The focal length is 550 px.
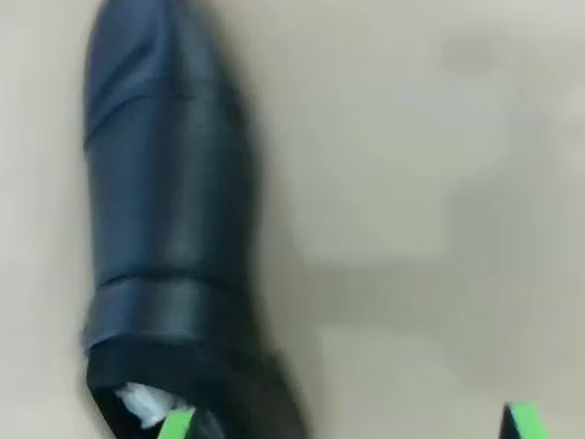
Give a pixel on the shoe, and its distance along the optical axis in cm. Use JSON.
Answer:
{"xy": [168, 265], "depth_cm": 20.4}

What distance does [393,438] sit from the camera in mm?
276

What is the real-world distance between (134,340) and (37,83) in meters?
0.175

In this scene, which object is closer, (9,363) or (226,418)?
(226,418)

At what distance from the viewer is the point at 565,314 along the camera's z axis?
9.46 inches

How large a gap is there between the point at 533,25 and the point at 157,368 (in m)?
0.209

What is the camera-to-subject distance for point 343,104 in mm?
247

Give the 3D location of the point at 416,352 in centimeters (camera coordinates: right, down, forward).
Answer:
(6.1, 6.5, 26.3)

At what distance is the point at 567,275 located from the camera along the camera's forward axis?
23.7 centimetres

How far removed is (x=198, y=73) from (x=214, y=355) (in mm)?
114

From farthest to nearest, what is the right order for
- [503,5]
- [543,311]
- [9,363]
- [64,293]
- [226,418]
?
[9,363] → [64,293] → [543,311] → [503,5] → [226,418]

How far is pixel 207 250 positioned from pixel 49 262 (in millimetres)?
146

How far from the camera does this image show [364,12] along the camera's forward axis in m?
0.236

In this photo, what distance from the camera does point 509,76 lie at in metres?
0.226

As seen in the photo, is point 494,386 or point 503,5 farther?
point 494,386

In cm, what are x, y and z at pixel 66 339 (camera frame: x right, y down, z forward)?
(-13.9, 7.0, 31.5)

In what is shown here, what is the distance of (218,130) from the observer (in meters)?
0.223

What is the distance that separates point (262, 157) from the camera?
26.1cm
